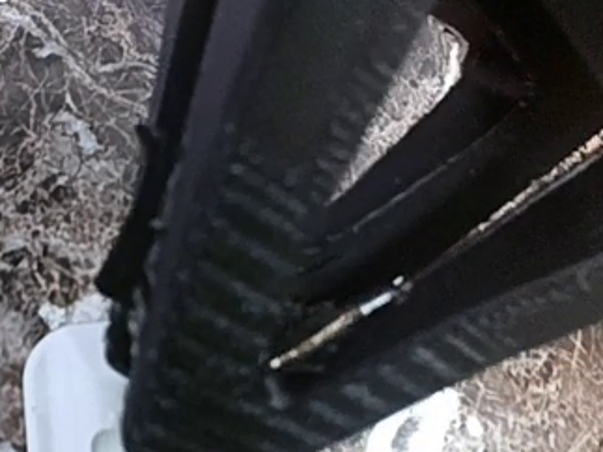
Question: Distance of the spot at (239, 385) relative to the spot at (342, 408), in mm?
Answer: 11 mm.

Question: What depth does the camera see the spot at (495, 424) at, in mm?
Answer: 143 mm.

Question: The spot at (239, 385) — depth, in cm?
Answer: 5.7 cm.

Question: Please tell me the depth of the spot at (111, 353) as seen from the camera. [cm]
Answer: 7.3 cm.

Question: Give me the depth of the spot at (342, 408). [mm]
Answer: 61 mm.

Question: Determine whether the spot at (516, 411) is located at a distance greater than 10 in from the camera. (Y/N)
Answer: N.

